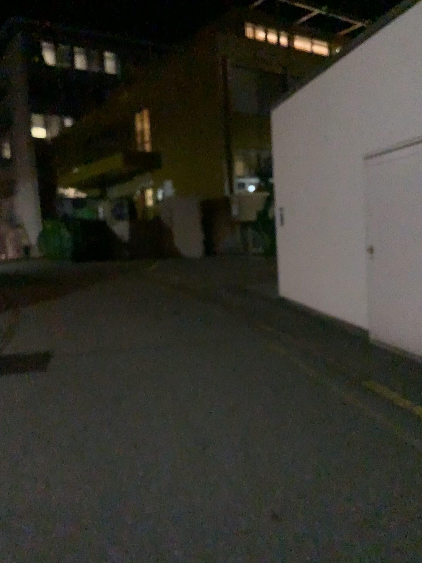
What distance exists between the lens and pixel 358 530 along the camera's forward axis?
2.28 meters

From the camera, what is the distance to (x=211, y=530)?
7.58 feet

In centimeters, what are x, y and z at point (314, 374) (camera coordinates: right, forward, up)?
(99, 454, -94)

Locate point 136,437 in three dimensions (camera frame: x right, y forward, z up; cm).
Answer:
(-51, 330, -112)

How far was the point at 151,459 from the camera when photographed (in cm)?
299

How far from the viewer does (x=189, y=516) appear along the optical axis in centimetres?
241

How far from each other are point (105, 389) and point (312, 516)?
236 centimetres

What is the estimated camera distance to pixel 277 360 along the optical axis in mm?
4980

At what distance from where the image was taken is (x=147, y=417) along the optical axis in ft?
11.9

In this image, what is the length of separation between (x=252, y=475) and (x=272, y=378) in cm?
172

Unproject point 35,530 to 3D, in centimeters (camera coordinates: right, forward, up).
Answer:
(-86, 234, -125)

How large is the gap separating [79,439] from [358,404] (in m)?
2.14

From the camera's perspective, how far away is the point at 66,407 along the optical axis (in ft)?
12.7

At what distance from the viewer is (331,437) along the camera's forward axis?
10.6 ft

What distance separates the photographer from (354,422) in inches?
137
